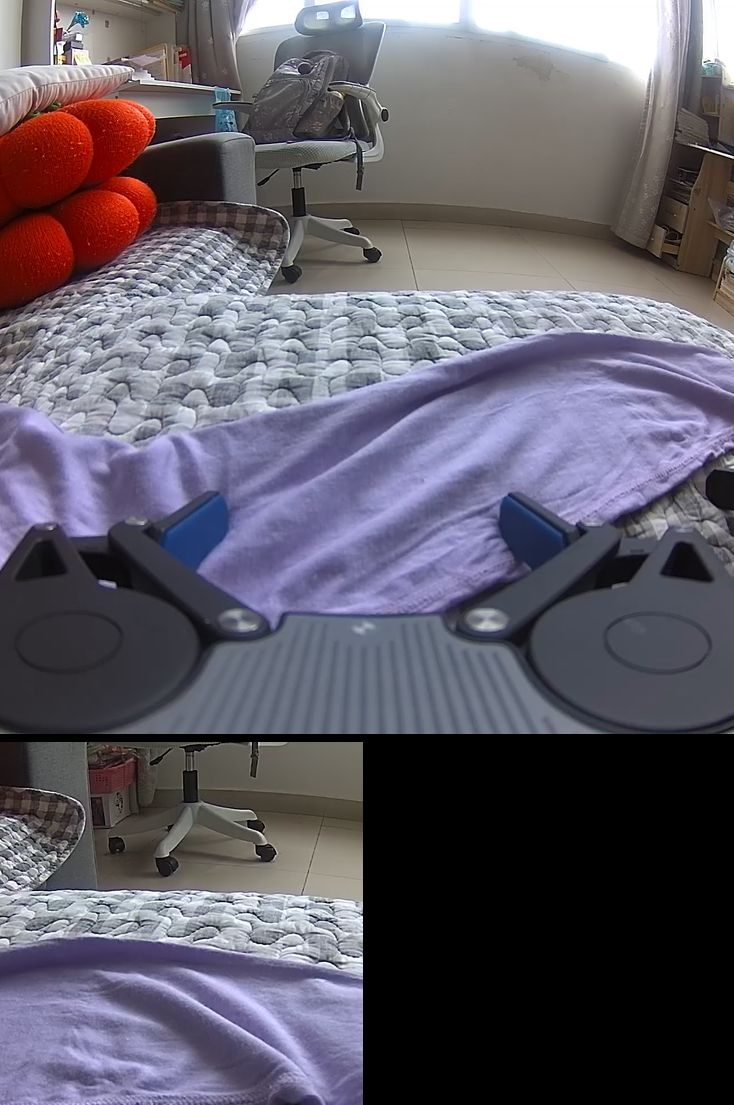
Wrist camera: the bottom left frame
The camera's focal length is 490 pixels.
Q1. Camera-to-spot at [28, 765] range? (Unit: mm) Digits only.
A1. 722

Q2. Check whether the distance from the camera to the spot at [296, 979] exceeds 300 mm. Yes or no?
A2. no

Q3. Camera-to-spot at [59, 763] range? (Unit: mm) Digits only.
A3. 787

